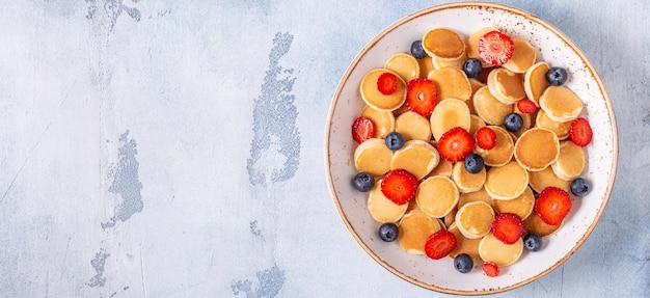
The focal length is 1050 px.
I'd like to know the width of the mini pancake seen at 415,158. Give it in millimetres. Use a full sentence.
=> The mini pancake seen at 415,158 measures 36 mm across.
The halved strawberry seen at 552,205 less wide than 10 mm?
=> No.
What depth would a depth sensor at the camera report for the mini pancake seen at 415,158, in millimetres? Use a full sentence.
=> The range from the camera to the mini pancake seen at 415,158 is 784 mm.
